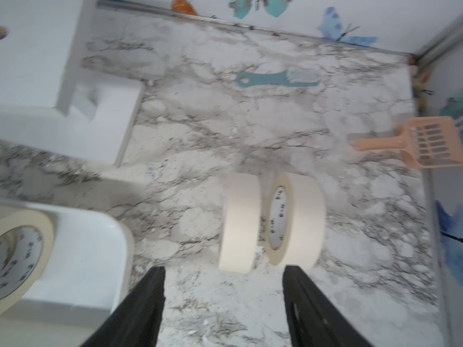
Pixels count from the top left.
toward the scoop @ 427,142, the camera-relative depth direction for the roll @ 240,216: farther
Left/right direction to push the scoop @ 427,142 to the roll @ 240,216: left.
Vertical direction in the photo, the roll @ 240,216 to the scoop @ 427,142: up.
